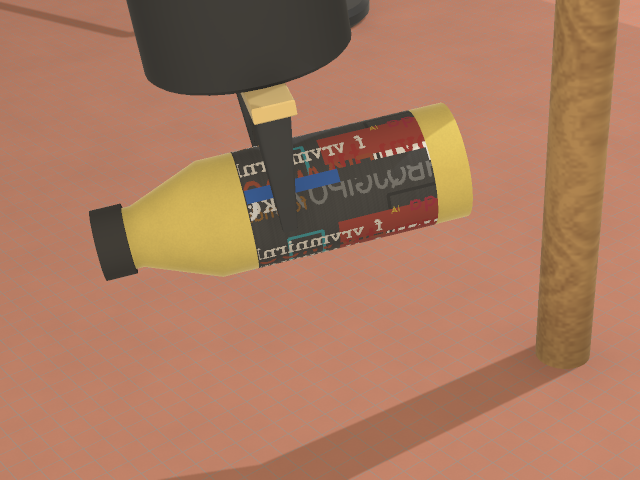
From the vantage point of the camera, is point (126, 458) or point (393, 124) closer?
point (393, 124)

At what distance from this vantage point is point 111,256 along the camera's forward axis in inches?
18.35

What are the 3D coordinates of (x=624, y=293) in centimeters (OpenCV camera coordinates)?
(17.2, 3.0, 65.3)

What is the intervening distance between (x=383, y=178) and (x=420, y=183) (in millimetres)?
15

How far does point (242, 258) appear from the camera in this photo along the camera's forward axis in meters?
0.470

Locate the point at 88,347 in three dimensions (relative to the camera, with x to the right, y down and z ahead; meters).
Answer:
(-0.126, 0.059, 0.629)

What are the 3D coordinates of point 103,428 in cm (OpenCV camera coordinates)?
(-10.6, 9.2, 56.7)

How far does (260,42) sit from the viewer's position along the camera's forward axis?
1.350ft

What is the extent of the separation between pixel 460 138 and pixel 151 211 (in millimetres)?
129

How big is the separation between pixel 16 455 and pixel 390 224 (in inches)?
8.60

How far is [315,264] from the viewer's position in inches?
27.42

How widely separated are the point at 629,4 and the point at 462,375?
0.624 metres

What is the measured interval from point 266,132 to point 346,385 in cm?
20.6

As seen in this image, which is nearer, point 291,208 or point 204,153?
point 291,208

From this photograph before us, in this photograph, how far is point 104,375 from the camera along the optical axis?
0.606 meters

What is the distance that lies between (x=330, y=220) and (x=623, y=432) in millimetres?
188

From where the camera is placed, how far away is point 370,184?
466 mm

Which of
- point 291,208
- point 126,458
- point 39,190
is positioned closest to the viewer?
point 291,208

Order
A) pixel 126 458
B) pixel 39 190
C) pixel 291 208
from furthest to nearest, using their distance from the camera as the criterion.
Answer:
pixel 39 190 > pixel 126 458 > pixel 291 208

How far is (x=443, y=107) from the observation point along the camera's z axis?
0.483m

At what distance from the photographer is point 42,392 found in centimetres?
59.5

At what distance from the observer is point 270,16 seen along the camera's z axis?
40.9cm
